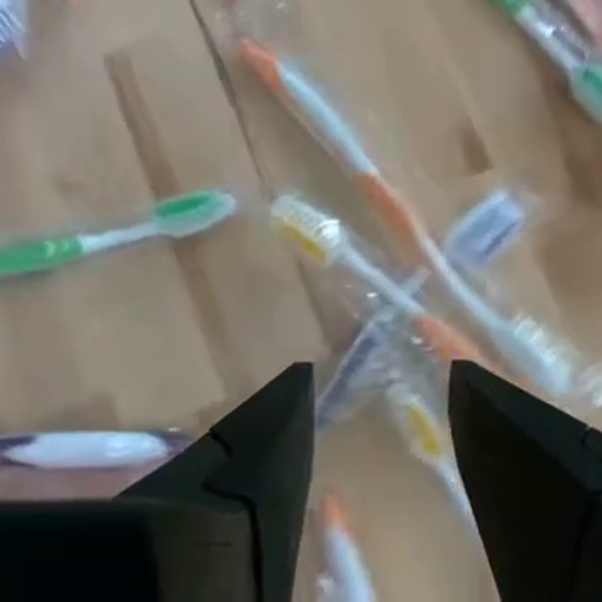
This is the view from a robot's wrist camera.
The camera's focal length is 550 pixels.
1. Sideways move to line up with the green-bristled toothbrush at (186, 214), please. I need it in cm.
Just about 6.9 centimetres left.
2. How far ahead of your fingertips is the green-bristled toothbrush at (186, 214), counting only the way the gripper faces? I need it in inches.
It's 4.3 inches.
